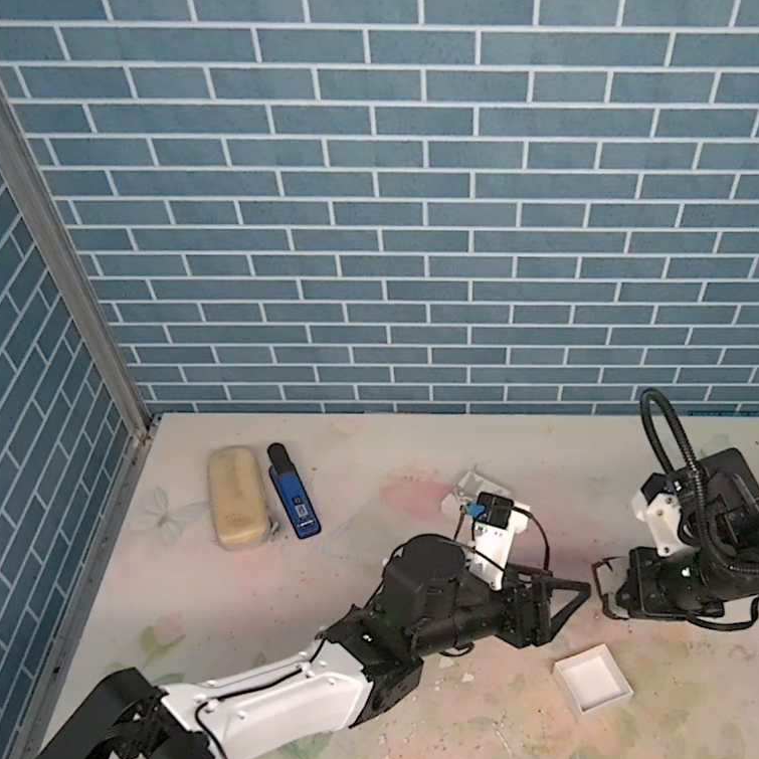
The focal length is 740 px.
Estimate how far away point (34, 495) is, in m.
0.975
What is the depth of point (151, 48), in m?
0.834
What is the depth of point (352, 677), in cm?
60.4
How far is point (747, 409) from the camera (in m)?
1.273
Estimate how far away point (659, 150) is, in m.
0.923
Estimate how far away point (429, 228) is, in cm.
100.3
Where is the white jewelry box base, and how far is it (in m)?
(593, 679), 0.946 m
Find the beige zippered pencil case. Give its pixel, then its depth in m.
(239, 519), 1.051 m
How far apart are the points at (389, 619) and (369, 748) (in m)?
0.302
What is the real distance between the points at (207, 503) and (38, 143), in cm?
50.4
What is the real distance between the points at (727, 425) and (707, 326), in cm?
20.1
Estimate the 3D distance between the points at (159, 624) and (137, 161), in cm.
59.8
